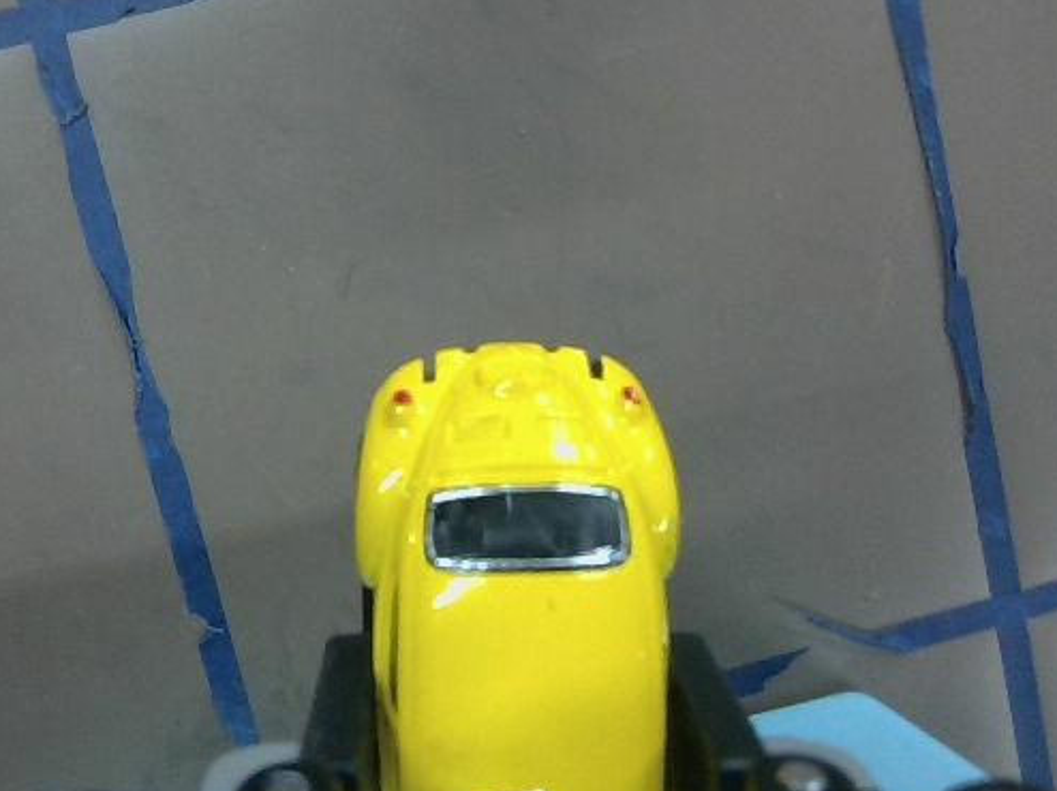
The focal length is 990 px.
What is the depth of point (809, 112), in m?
0.287
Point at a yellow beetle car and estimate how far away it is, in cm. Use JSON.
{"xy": [518, 494], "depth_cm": 14.1}
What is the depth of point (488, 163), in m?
0.284
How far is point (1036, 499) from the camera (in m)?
0.303
